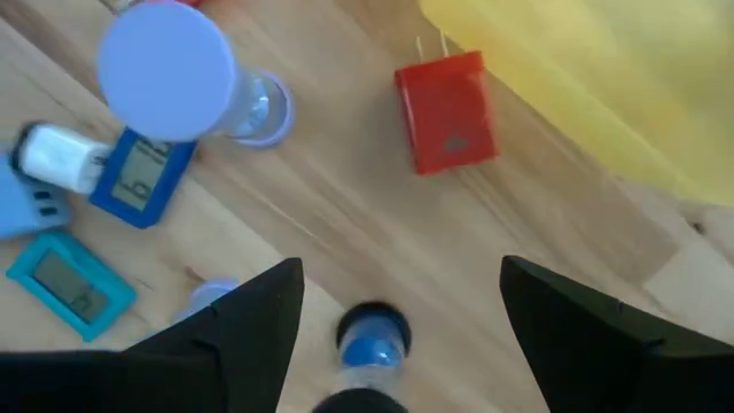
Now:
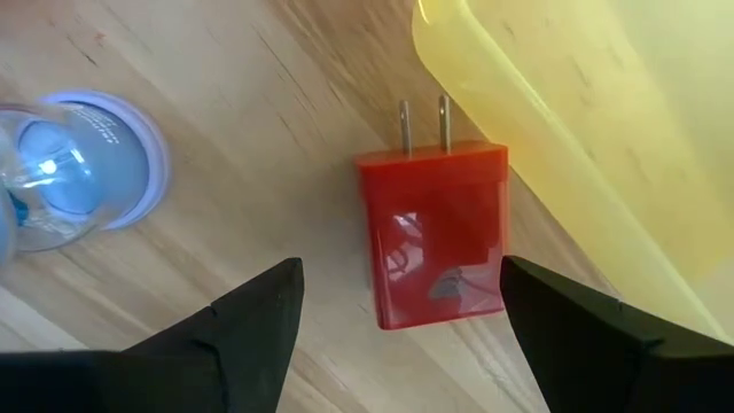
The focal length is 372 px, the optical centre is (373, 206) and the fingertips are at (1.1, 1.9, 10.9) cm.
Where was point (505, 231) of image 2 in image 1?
[487, 103]
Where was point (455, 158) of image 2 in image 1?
[449, 59]
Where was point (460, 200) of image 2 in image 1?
[455, 85]
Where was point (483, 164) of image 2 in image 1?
[467, 61]
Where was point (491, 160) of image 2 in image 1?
[471, 58]
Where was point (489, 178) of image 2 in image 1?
[472, 69]
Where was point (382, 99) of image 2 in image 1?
[404, 40]
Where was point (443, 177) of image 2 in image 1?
[442, 71]
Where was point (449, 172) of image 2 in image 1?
[446, 68]
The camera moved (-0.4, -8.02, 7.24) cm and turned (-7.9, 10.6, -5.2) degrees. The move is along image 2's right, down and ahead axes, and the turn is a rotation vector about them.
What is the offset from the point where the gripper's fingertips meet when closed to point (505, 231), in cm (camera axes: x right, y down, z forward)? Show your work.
Same point in image 1: (487, 103)
Lens distortion: small
Corrected for the turn = (487, 103) rotated by (7.9, -10.6, 5.2) degrees = (430, 59)
Parallax in y = 59 − 231 = -172 px
Pixels from centre = 59 − 206 = -147 px
Depth = (focal length × move down − pixels from centre × move ahead) / parallax = (372 × (-8.02) − (-147) × 7.24) / (-172) = (-2983.44 − (-1064.28)) / (-172) = -1919.16 / (-172) = 11.2 cm
Right of the camera = (x − centre x) × depth / focal length = (505 − 373) × 11.2 / 372 = 4.0 cm
Down from the camera = (y − centre y) × depth / focal length = (231 − 206) × 11.2 / 372 = 0.8 cm
From the fingertips = (right, down, depth) − fingertips = (4.0, 0.8, 11.2) − (1.1, 1.9, 10.9) = (2.9, -1.1, 0.3) cm
Between the fingers? maybe
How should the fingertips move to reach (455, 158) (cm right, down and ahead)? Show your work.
Same point in image 1: (449, 59)
Lens distortion: small
Corrected for the turn = (449, 59) rotated by (7.9, -10.6, 5.2) degrees = (398, 5)
Parallax in y = 5 − 158 = -153 px
Pixels from centre = 5 − 206 = -201 px
Depth = (focal length × move down − pixels from centre × move ahead) / parallax = (372 × (-8.02) − (-201) × 7.24) / (-153) = (-2983.44 − (-1455.24)) / (-153) = -1528.2 / (-153) = 10.0 cm
Right of the camera = (x − centre x) × depth / focal length = (455 − 373) × 10.0 / 372 = 2.2 cm
Down from the camera = (y − centre y) × depth / focal length = (158 − 206) × 10.0 / 372 = -1.3 cm
From the fingertips = (right, down, depth) − fingertips = (2.2, -1.3, 10.0) − (1.1, 1.9, 10.9) = (1.1, -3.2, -0.9) cm
Between the fingers? no
